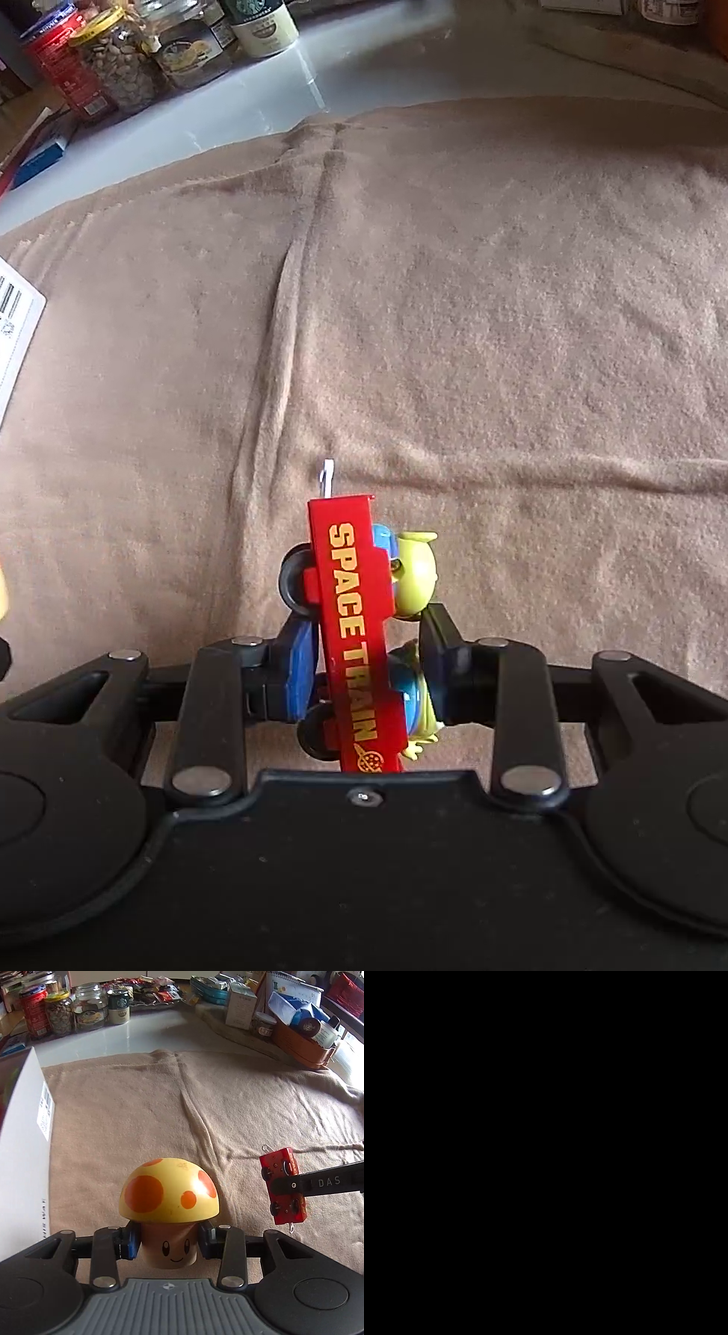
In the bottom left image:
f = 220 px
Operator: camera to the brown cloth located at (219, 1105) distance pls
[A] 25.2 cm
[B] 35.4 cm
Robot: [B] 35.4 cm
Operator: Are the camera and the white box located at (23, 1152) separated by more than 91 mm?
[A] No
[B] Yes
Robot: [B] Yes
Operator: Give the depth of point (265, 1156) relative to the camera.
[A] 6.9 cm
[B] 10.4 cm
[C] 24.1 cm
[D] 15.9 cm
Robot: [C] 24.1 cm
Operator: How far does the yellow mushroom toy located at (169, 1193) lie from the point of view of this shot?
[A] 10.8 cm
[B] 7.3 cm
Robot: [A] 10.8 cm
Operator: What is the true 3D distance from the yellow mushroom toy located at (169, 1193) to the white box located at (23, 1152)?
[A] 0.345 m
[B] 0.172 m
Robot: [B] 0.172 m
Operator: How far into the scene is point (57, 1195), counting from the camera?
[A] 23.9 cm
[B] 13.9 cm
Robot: [A] 23.9 cm
